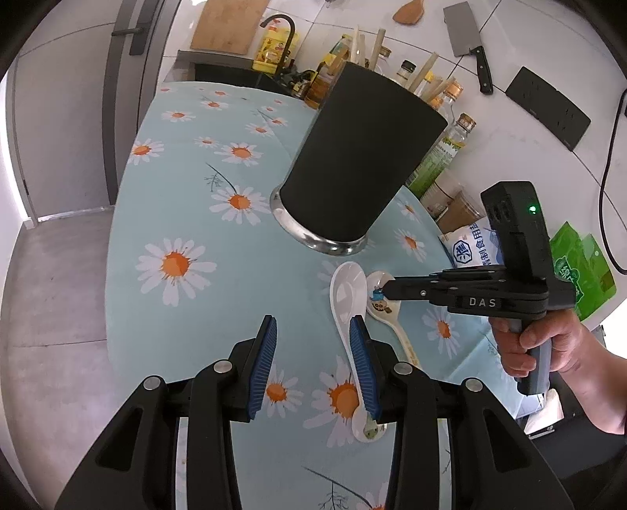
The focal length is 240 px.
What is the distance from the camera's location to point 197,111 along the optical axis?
1.090 ft

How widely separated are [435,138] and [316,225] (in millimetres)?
137

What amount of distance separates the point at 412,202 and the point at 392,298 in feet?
0.90

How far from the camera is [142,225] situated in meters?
0.17

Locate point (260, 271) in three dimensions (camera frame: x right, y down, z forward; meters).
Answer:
(-0.044, 0.007, 0.194)

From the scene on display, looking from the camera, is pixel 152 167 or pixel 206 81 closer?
pixel 152 167

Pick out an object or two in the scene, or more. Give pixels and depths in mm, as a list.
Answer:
- matte black utensil holder [361,165]: 178 mm
- plain white spoon [347,290]: 191 mm

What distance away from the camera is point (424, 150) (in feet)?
0.57

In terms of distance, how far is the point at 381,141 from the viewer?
160mm

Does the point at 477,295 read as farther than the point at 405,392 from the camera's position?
Yes

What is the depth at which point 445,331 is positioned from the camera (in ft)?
0.80

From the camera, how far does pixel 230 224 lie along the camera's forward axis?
0.688ft

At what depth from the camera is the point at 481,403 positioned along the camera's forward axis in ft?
0.17

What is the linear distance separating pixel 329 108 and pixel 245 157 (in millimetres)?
161

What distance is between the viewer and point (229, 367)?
7.5 centimetres

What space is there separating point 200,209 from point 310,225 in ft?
0.35

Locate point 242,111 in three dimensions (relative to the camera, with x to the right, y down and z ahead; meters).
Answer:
(-0.141, -0.295, 0.393)

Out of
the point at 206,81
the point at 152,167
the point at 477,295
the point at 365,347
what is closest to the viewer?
the point at 365,347
